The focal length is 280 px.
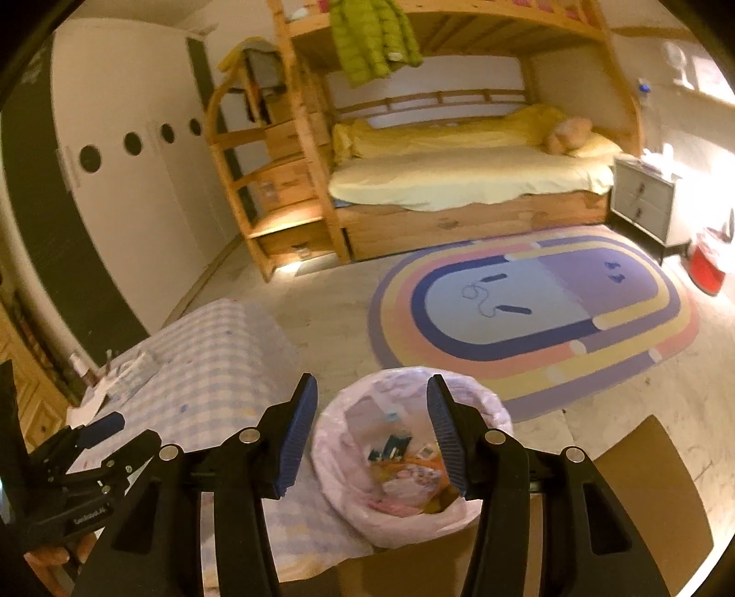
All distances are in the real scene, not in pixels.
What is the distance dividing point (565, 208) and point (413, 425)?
1.351 m

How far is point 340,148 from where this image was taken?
167.4cm

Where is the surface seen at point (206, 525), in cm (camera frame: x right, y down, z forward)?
(-13.5, 17.4, 15.3)

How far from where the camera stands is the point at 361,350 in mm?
909

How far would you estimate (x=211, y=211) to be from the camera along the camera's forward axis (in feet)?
6.089

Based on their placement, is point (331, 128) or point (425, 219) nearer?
point (425, 219)

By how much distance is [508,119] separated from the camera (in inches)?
72.55

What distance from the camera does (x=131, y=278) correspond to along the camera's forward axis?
1.082 metres

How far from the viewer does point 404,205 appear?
3.831ft

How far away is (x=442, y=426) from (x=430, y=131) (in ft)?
7.910

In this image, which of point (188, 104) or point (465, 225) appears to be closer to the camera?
point (465, 225)

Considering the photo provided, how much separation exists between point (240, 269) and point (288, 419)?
187.0 centimetres

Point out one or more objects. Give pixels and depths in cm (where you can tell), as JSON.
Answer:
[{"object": "red bin", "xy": [708, 271]}, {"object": "rainbow rug", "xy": [528, 312], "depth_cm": 84.3}, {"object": "grey nightstand", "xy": [643, 202]}, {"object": "brown chair seat", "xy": [643, 487]}, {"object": "pink bag", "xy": [409, 455], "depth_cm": 47.0}, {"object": "wooden bunk bed", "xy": [459, 222], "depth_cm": 122.9}]

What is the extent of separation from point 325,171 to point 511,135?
163.2 centimetres

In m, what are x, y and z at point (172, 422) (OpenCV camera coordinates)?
(-0.248, 0.137, 0.270)

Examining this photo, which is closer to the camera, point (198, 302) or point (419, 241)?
point (419, 241)

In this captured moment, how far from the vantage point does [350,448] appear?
40.7 cm

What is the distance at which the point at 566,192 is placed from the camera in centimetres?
107.2
